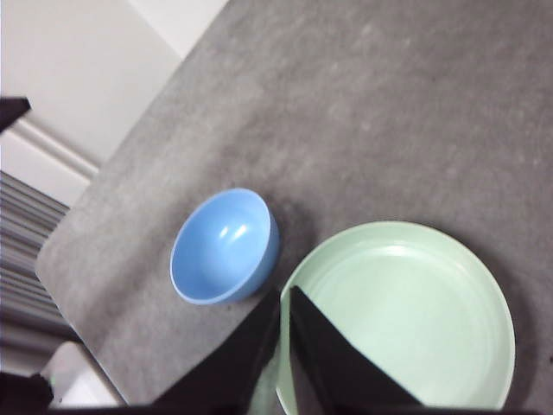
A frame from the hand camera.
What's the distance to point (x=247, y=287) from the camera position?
39.2 centimetres.
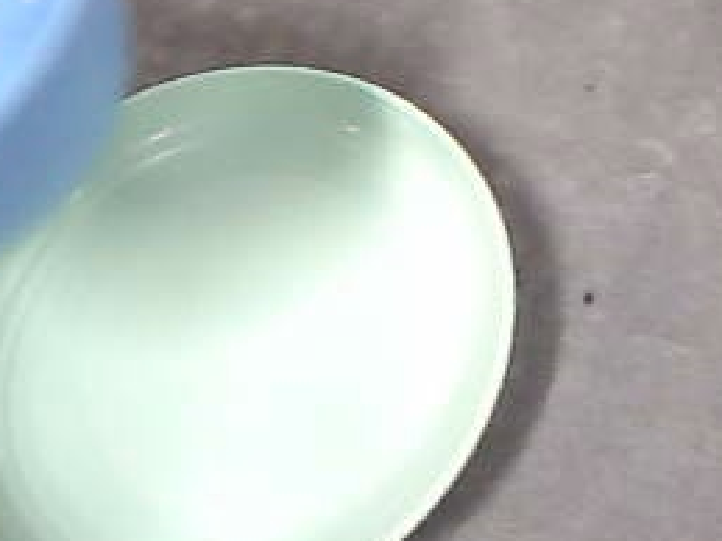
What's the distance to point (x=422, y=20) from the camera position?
46.6 centimetres.
